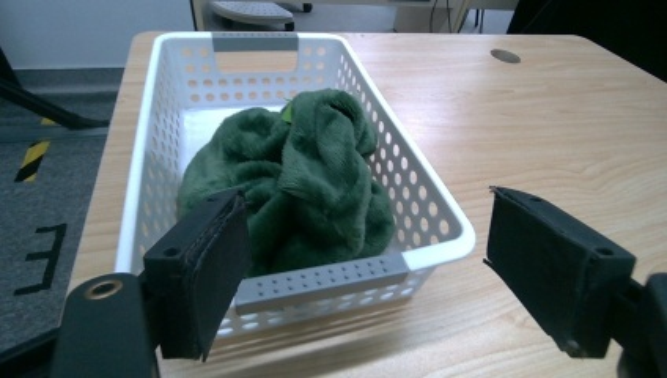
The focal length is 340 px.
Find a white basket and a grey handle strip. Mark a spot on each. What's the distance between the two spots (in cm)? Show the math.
White basket: pixel (195, 93), depth ≈ 33.1 cm
Grey handle strip: pixel (271, 292), depth ≈ 14.6 cm
Offset in the image plane ≈ 17.4 cm
Depth offset = 33.1 - 14.6 = 18.5 cm
Straight-line distance = √(offset in the image plane² + depth offset²) = √(17.4² + 18.5²) = 25.4 cm
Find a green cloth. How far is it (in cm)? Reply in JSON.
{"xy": [320, 219], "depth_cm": 18.1}
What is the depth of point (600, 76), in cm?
53.9
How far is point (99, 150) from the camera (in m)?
1.09
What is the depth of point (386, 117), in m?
0.25
